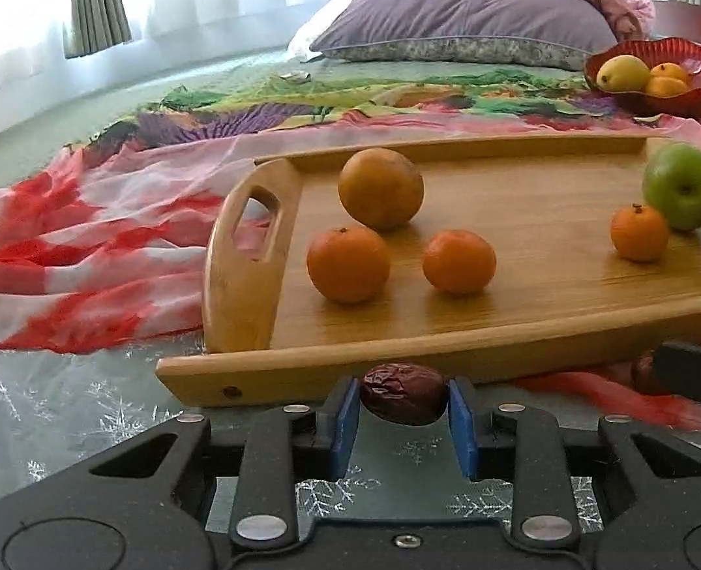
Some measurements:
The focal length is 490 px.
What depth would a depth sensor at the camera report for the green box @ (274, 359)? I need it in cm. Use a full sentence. I can't answer that: there isn't a green box in the photo.
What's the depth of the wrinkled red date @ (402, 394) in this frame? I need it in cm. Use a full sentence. In this image, the depth of the wrinkled red date @ (402, 394) is roughly 14.2 cm.
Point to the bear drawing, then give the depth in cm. I'd need a view that shows the bear drawing, and this one doesn't.
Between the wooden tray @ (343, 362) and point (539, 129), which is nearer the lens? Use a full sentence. The nearer to the camera, of point (539, 129) and the wooden tray @ (343, 362), is the wooden tray @ (343, 362).
